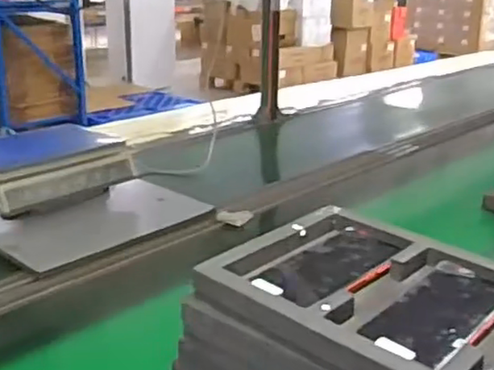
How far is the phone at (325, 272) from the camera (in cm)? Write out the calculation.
Opposite edges: (274, 295), (387, 233)
Actual size across the view ~ 12.6 cm
Apparent size = sqrt((387 - 274)**2 + (295 - 233)**2) = 129 px
Focal length ~ 630 px
Depth = focal length * actual size / apparent size = 630 * 12.6 / 129 = 61.5 cm
